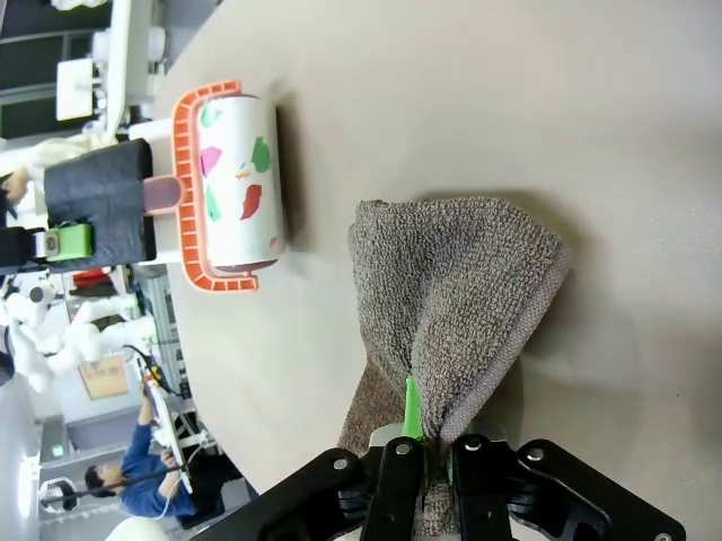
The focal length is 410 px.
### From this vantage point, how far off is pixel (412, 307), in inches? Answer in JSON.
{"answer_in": 5.6}

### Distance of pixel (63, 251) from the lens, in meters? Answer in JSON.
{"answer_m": 0.222}

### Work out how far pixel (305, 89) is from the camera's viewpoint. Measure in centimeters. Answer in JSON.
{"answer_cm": 23.3}

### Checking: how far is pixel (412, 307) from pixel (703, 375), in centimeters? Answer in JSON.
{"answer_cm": 10.3}

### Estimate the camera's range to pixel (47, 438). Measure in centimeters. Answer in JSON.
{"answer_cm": 410.0}

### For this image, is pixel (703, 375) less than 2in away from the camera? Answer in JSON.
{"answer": false}

